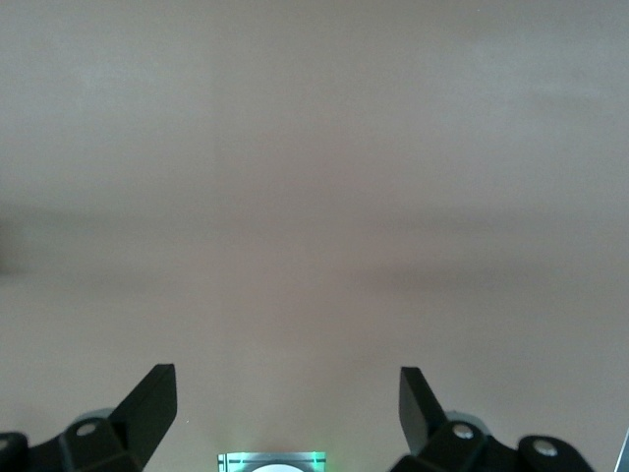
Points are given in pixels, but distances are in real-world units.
Query: Please estimate how far the point at column 467, row 388 lies from the point at column 376, row 315. Tell me briefly.
Result: I'd say 22.7 cm.
Query: Would you say the point at column 520, row 108 or the point at column 236, row 409 is farther from the camera? Tell me briefly.
Result: The point at column 236, row 409.
Query: Does the point at column 467, row 388 appear closer to the camera than the point at column 56, row 291 in this picture?
Result: no
Query: Straight-line distance, the point at column 604, row 64 to the point at column 236, row 409? Tell me briefly.
Result: Best guess: 78.2 cm.
Query: Estimate the camera's range to the point at column 388, row 251. Tell me briefly.
Result: Looks like 59.2 cm.
Query: Find the distance between the point at column 376, row 315 and the camera. Tell me briefly.
Result: Around 62.2 cm.
Query: Find the depth of the point at column 604, row 64. Tell me briefly.
Result: It's 53.1 cm away.
